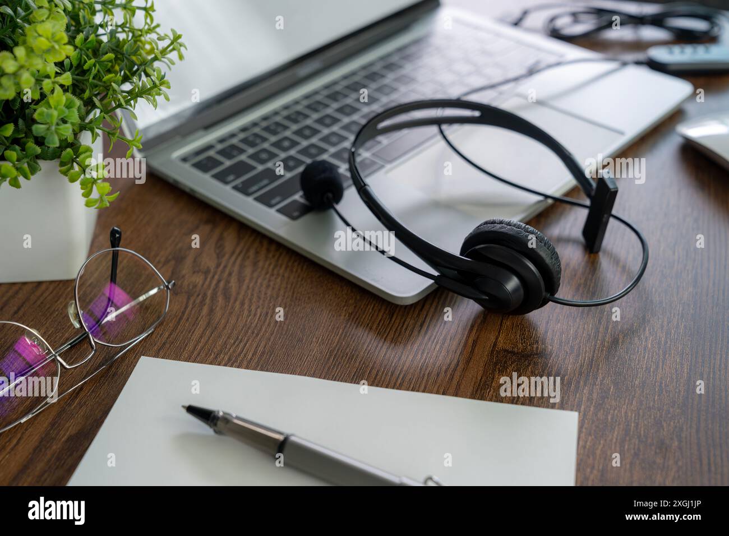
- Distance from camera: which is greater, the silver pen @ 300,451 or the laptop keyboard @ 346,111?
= laptop keyboard
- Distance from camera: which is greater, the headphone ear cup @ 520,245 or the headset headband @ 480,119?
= headset headband
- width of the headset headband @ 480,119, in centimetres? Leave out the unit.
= 12.5
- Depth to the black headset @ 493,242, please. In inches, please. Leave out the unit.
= 20.3
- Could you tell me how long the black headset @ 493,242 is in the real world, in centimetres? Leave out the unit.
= 18.3
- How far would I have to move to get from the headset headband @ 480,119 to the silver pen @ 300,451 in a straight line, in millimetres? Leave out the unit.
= 276
